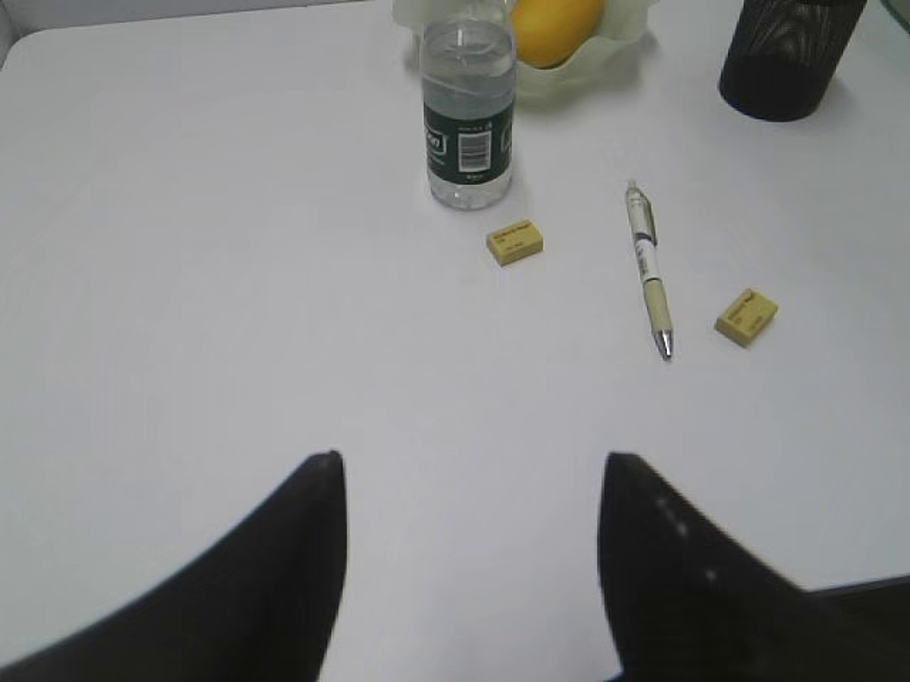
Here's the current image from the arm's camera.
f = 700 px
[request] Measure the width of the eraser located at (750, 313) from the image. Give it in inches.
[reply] approx. 0.8 in
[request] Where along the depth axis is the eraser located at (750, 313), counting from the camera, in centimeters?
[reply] approx. 41.1 cm
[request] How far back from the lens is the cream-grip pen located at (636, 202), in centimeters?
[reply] approx. 47.4 cm
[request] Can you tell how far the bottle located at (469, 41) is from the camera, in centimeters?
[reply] approx. 39.7 cm
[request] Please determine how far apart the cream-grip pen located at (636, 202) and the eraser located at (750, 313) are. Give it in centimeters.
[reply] approx. 11.0 cm
